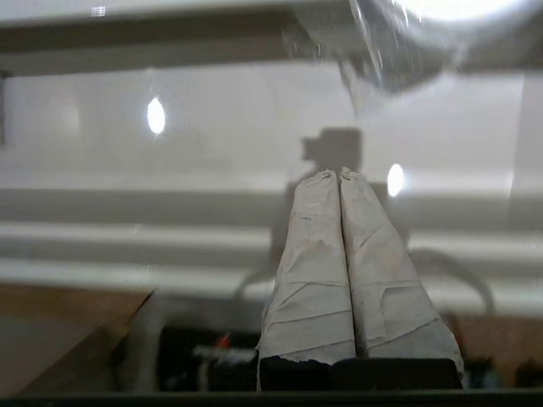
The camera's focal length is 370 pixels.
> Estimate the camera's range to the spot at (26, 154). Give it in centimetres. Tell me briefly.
55.7 cm.
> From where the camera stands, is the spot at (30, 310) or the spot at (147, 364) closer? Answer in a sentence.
The spot at (147, 364) is closest.
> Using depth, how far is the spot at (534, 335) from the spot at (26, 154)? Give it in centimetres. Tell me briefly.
Best guess: 108.1 cm.
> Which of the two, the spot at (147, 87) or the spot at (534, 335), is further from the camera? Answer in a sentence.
I think the spot at (534, 335).
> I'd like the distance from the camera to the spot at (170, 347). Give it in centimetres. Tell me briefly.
About 77.0 cm from the camera.
